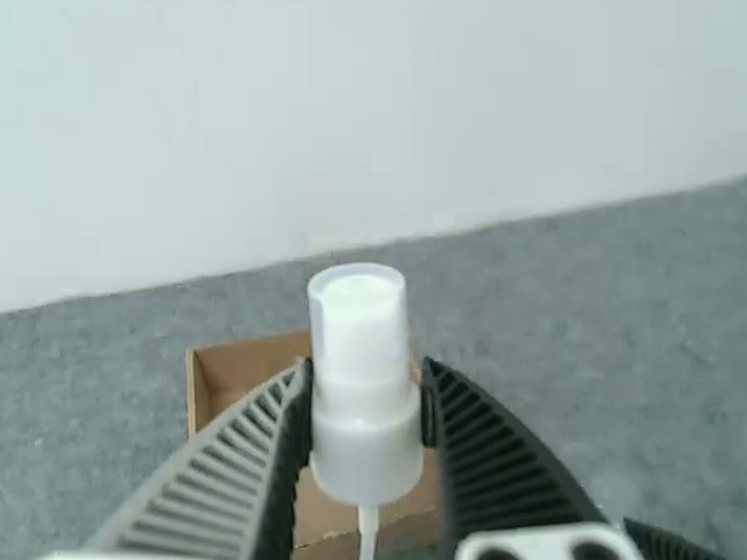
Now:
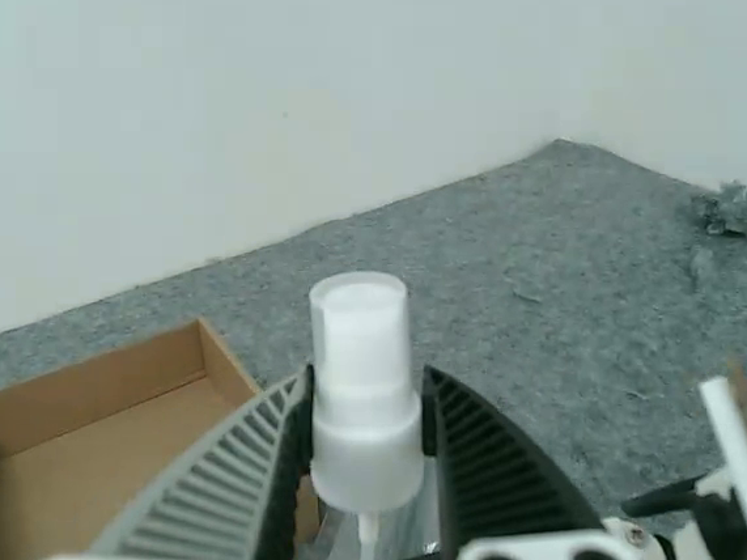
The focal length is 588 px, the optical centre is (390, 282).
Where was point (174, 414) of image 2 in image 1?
hidden
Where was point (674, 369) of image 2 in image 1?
out of view
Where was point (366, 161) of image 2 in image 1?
[562, 164]
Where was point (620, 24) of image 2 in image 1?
out of view
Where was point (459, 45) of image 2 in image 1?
[696, 59]
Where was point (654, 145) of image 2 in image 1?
out of view
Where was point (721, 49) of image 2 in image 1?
out of view
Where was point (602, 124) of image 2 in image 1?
out of view
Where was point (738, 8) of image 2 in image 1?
out of view
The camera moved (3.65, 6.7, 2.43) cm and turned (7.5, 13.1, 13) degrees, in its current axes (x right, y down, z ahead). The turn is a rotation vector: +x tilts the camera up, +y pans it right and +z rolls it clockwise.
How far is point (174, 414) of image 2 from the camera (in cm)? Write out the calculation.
In image 1: hidden, so can't triangulate
Estimated depth ≈ 42.2 cm
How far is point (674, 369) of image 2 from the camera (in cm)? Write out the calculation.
In image 1: out of view, so can't triangulate
Estimated depth ≈ 45.2 cm
